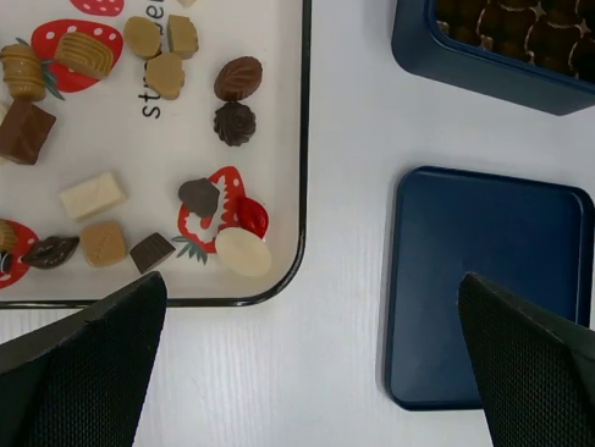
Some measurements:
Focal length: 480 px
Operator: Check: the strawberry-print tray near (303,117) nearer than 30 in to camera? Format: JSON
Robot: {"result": true}
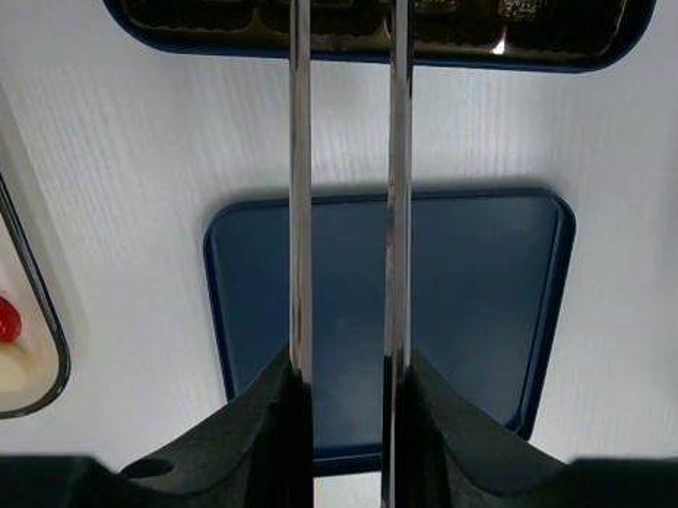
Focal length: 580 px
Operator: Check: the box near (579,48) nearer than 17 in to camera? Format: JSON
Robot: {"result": true}
